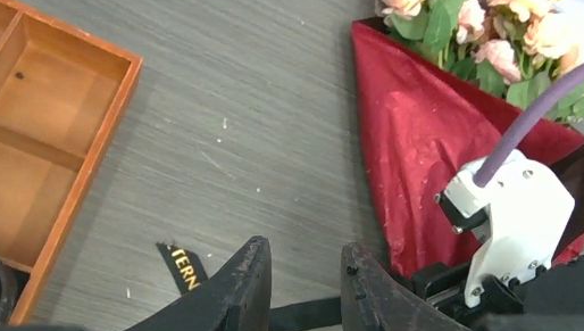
Depth of the surface at (x=10, y=87) from the viewer? A rough figure will do. Reply in plain English.
=> The image puts the surface at (x=10, y=87) at a depth of 39 cm.
Quick one: depth of the surface at (x=472, y=175)? A rough figure will do. Reply in plain English.
=> Seen from the camera, the surface at (x=472, y=175) lies at a depth of 24 cm.
The surface at (x=223, y=330) is how far from the camera? A rough figure will do. Reply in plain English.
=> The distance from the camera to the surface at (x=223, y=330) comes out to 8 cm.
How much farther than the surface at (x=190, y=92) is the surface at (x=349, y=60) from the camera? A rough figure will do. Reply in plain English.
=> The range offset of the surface at (x=349, y=60) beyond the surface at (x=190, y=92) is 8 cm.
In this picture, how far from the camera is the surface at (x=198, y=188)? A rough figure will do. Reply in plain English.
=> Relative to the camera, the surface at (x=198, y=188) sits at a depth of 42 cm.
How far is the surface at (x=10, y=87) from the surface at (x=198, y=188)? A rough figure will do. Reply in plain English.
=> The distance separating the surface at (x=10, y=87) and the surface at (x=198, y=188) is roughly 16 cm.
how far apart the surface at (x=349, y=60) and the surface at (x=472, y=175)
A rough figure will do. Reply in plain English.
=> As the crow flies, the surface at (x=349, y=60) to the surface at (x=472, y=175) is 30 cm.
